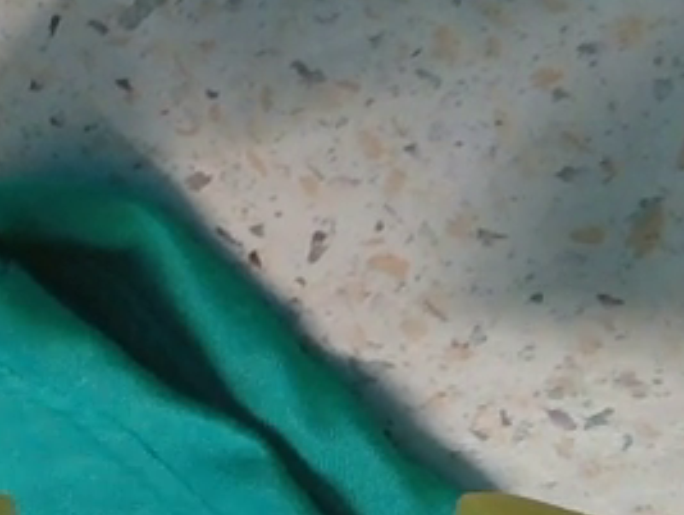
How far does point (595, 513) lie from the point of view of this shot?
12.1 cm.
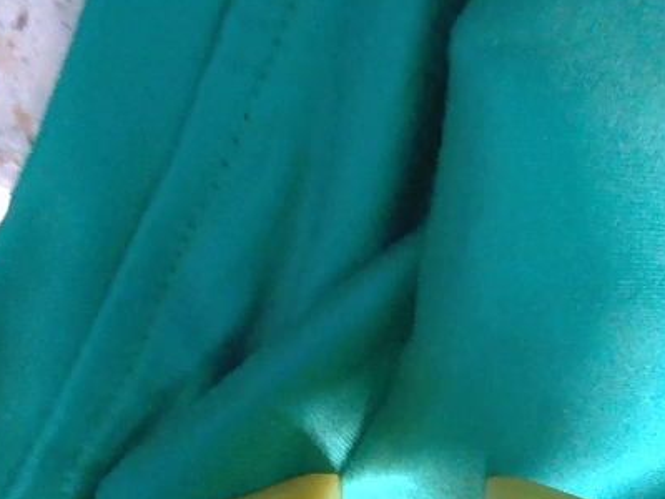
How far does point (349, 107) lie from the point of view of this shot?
7.3 cm.
